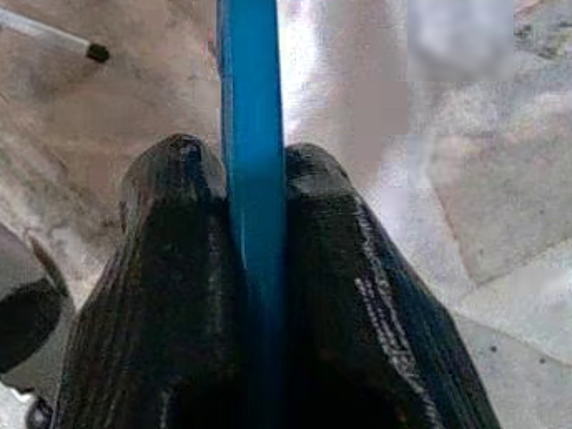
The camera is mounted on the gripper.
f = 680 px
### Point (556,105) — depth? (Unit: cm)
That's 93.4 cm.

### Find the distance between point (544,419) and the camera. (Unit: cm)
Depth: 80.4 cm.

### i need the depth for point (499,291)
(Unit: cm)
Looks like 85.2 cm.

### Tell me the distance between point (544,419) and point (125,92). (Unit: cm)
Around 68.5 cm, point to point.

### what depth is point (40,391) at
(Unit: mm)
I'd say 649 mm.

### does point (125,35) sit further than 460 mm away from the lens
yes

